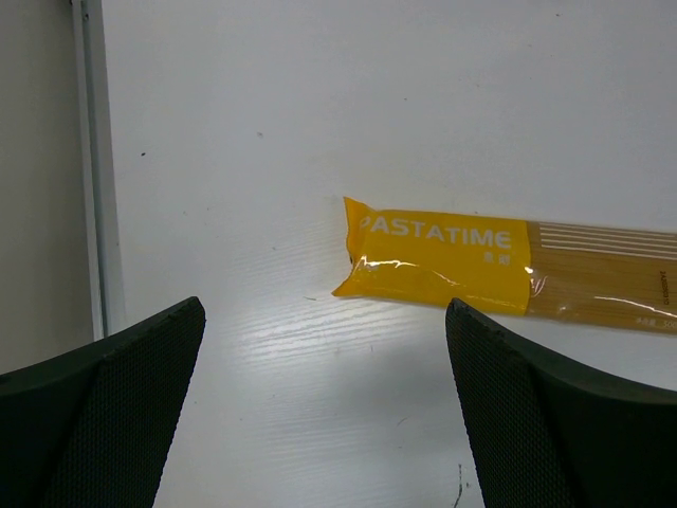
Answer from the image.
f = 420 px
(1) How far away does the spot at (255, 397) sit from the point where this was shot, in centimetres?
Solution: Approx. 35.5 centimetres.
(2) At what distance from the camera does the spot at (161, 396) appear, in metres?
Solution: Approx. 0.116 metres.
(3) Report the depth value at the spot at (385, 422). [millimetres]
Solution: Approx. 341 millimetres.
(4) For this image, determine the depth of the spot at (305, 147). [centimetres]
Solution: Approx. 39.7 centimetres.
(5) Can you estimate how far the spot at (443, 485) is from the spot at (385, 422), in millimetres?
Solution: Approx. 65 millimetres.
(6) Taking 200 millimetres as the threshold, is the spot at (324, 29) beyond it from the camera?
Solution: Yes.
